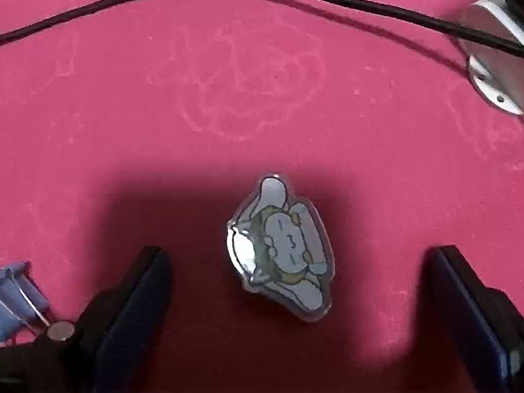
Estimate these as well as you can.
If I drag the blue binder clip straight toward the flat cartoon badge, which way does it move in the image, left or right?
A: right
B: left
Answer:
A: right
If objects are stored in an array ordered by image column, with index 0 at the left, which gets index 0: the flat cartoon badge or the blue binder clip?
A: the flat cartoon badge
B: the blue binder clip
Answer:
B: the blue binder clip
